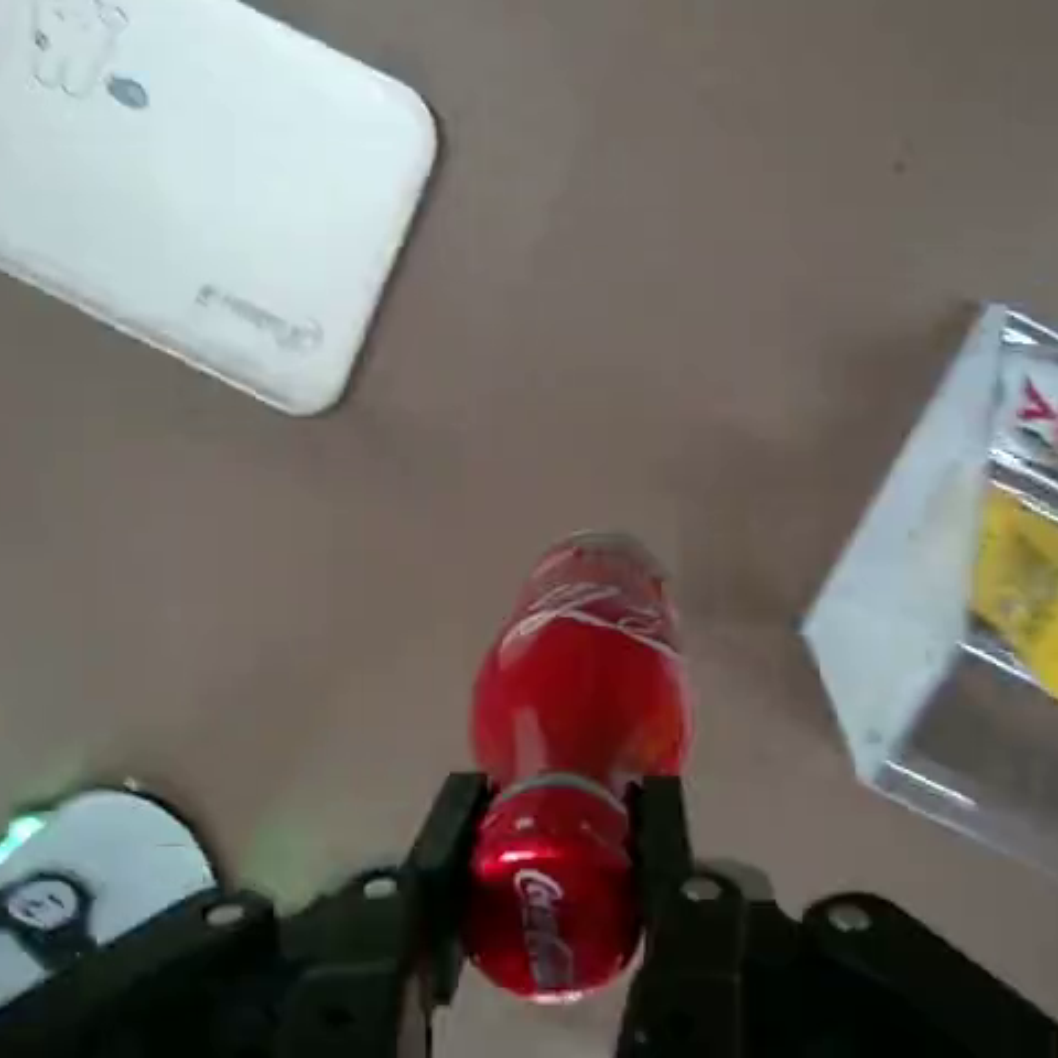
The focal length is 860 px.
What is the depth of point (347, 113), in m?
0.531
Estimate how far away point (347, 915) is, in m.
0.103
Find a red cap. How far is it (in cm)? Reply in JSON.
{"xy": [552, 909], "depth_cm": 12.4}
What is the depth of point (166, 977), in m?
0.092
